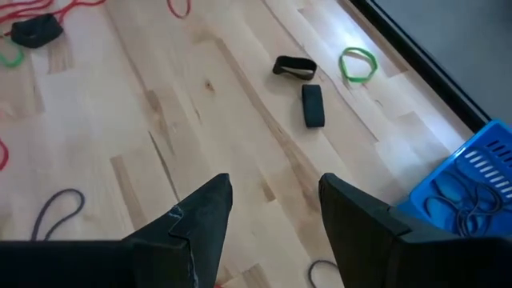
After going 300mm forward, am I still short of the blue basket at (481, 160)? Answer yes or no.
no
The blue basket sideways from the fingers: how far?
246mm to the right
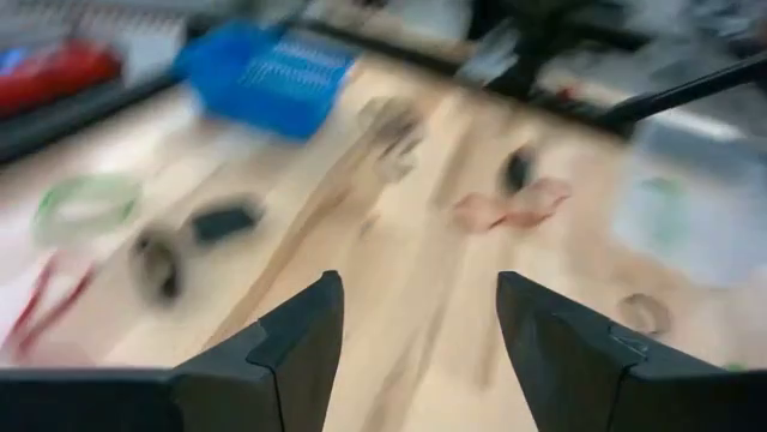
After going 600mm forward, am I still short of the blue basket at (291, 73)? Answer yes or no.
no
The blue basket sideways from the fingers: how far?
126mm to the left
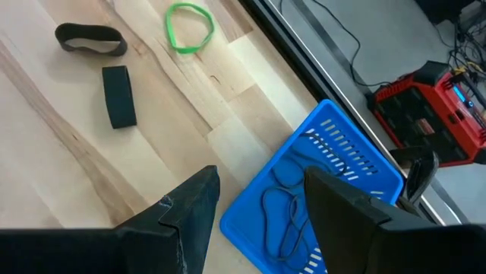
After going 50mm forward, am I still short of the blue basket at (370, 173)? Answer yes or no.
yes
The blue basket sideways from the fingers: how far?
121mm to the right
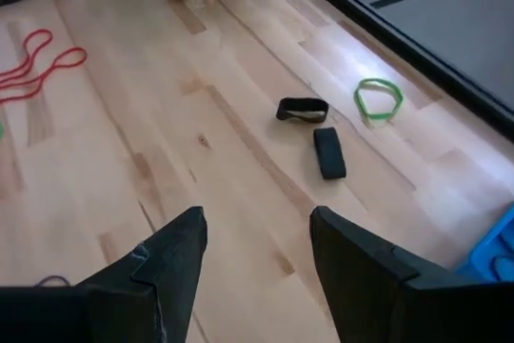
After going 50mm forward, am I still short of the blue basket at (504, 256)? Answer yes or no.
yes
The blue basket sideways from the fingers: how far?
215mm to the right
